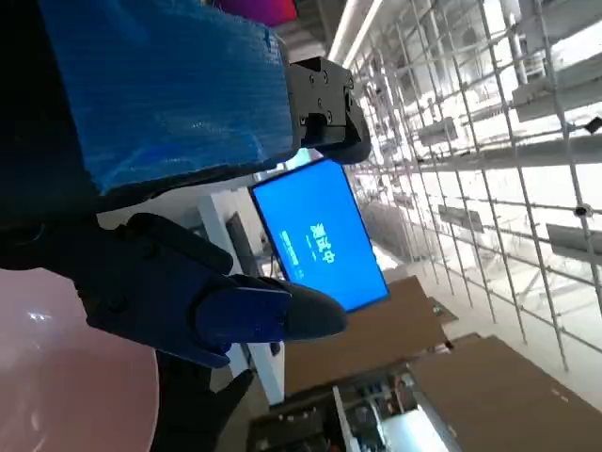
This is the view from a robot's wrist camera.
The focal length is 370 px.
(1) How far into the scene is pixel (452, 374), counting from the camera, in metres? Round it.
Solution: Looks like 3.14m.
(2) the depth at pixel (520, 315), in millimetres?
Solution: Around 3773mm.
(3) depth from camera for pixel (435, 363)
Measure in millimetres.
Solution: Around 3291mm.
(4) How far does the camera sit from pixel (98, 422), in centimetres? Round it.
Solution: I'd estimate 30cm.
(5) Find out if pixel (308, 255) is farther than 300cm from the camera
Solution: No
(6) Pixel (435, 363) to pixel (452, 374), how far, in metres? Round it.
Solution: The distance is about 0.18m.
